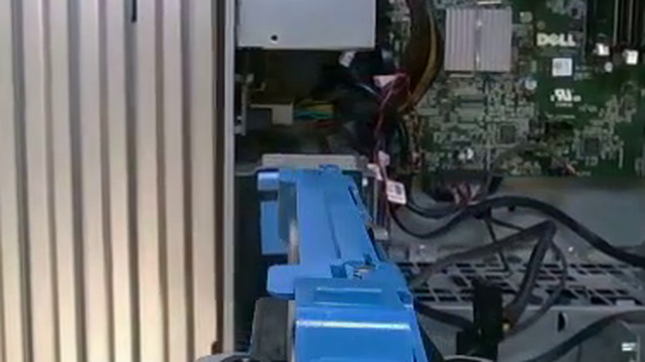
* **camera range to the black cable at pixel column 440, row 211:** 19 in
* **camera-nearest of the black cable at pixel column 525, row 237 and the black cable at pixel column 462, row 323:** the black cable at pixel column 462, row 323
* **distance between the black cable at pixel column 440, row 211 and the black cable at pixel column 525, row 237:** 2 in
